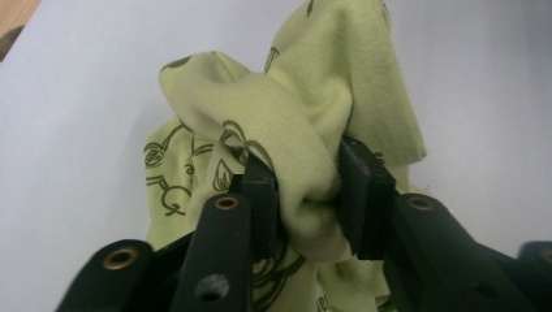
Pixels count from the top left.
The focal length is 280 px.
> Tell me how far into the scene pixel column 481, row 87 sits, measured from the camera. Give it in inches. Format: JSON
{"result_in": 9.2}
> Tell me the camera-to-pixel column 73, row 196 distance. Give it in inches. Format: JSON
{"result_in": 8.1}
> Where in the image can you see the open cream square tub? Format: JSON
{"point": null}
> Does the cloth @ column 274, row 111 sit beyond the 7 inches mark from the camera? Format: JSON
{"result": false}
